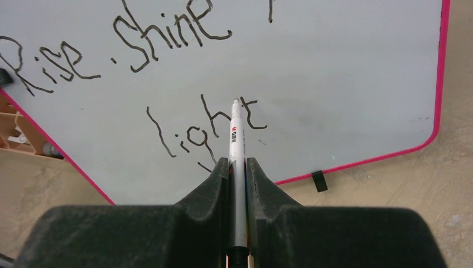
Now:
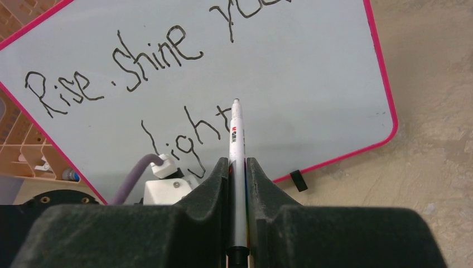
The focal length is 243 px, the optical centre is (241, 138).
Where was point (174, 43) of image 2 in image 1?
[196, 17]
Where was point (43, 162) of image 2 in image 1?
[18, 132]
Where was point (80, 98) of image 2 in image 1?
[69, 75]
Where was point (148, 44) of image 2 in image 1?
[162, 15]
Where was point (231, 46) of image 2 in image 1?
[268, 27]
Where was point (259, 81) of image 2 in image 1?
[295, 72]
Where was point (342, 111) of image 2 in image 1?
[382, 114]
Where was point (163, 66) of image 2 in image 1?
[179, 45]
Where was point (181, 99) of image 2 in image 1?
[198, 85]
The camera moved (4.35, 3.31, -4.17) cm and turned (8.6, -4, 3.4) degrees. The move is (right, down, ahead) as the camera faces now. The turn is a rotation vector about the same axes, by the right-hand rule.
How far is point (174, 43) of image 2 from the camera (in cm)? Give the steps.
In image 1: (196, 17)
Lens distortion: small
Corrected for the turn = (196, 17) rotated by (-8.6, 4, -3.4) degrees = (210, 63)
Parallax in x = 210 - 174 = 36 px
Pixels from centre = 210 - 241 = -31 px
Depth = (focal length · move right - pixels from centre · move ahead) / parallax = (243 · 4.35 - (-31) · (-4.17)) / 36 = (1057.05 - 129.27) / 36 = 927.78 / 36 = 25.8 cm
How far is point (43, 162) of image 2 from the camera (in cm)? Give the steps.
In image 1: (18, 132)
Lens distortion: small
Corrected for the turn = (18, 132) rotated by (-8.6, 4, -3.4) degrees = (46, 180)
Parallax in y = 180 - 162 = 18 px
Pixels from centre = 180 - 138 = 42 px
Depth = (focal length · move down - pixels from centre · move ahead) / parallax = (243 · 3.31 - 42 · (-4.17)) / 18 = (804.33 - (-175.14)) / 18 = 979.47 / 18 = 54.4 cm
